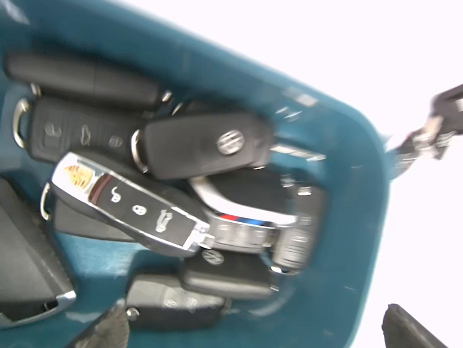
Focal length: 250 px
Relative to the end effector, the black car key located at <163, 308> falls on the left.
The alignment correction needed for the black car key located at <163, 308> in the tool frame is 5.3cm to the left and 5.1cm down.
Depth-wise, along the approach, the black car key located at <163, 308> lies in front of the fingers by 4.1cm.
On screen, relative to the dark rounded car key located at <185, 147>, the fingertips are lower.
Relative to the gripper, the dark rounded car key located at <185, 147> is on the left.
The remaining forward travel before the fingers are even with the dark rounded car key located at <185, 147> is 6.3cm.
